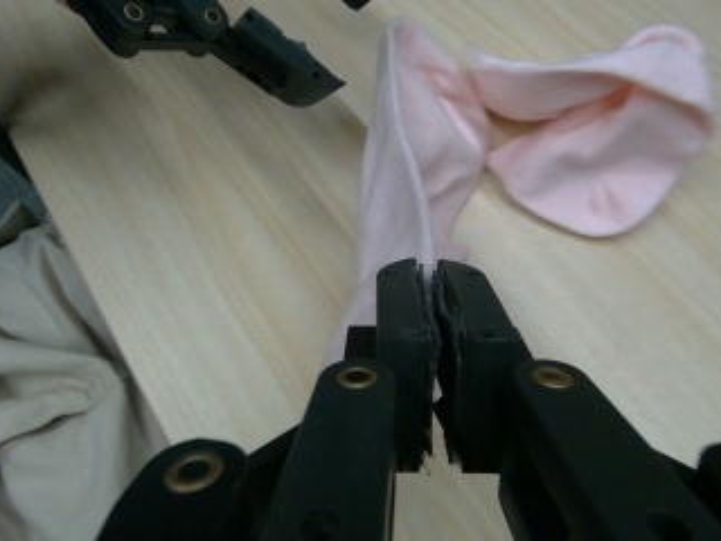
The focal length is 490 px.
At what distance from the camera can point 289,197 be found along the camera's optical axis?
0.215 metres

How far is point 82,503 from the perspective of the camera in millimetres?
208

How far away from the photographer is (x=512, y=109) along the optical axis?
20.9cm

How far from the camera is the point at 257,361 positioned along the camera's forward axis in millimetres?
189

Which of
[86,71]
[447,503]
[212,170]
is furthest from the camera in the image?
[86,71]

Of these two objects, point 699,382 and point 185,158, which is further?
point 185,158

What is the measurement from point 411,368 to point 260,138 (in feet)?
0.581

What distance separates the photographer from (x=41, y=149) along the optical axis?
23.2cm

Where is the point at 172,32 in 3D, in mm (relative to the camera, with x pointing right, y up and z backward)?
(-59, 75, -157)

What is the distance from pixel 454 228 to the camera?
0.667 ft

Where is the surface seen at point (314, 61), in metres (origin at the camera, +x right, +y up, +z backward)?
(-0.016, 0.073, -0.172)

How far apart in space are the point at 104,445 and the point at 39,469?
0.109ft

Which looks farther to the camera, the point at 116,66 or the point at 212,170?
the point at 116,66

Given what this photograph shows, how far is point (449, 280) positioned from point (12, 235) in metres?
0.324

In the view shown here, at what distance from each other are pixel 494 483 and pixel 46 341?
9.03 inches

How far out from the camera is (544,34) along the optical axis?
0.788ft

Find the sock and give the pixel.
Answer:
(420,136)

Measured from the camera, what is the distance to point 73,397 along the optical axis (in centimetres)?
22.8
